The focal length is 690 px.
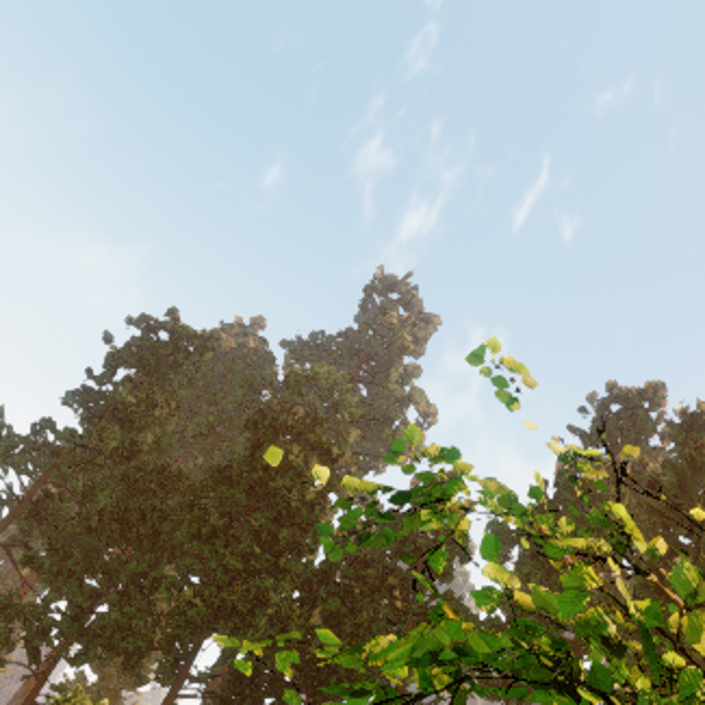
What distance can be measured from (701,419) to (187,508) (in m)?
31.3

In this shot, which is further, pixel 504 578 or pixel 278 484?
pixel 278 484

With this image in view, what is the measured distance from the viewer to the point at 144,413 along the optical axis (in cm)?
5150

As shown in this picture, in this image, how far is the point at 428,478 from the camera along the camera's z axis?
20.7 feet

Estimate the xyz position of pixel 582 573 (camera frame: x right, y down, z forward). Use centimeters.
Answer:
(198, 192, 573)

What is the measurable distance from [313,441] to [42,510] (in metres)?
16.4

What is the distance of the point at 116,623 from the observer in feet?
132

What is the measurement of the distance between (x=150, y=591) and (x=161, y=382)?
16.7m

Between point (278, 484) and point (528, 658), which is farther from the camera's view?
point (278, 484)

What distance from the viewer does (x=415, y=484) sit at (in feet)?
163

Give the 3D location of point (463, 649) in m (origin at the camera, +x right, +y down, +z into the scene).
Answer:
(0.84, 2.22, 5.13)

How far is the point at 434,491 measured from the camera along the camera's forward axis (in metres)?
6.24

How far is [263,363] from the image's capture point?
2985 inches

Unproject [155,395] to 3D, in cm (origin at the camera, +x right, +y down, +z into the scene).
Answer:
(-1304, 314, 5153)

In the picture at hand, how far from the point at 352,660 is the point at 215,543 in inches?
1410

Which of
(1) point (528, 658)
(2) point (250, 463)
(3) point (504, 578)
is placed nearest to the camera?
(3) point (504, 578)

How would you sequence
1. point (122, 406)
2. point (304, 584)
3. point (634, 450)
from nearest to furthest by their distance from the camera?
point (634, 450)
point (304, 584)
point (122, 406)

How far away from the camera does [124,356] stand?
5322 cm

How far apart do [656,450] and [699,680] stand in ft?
176

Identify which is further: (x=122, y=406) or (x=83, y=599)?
(x=122, y=406)

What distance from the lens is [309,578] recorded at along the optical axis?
41.7m

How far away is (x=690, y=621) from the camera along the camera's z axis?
18.0ft

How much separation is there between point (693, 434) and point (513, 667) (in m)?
41.8
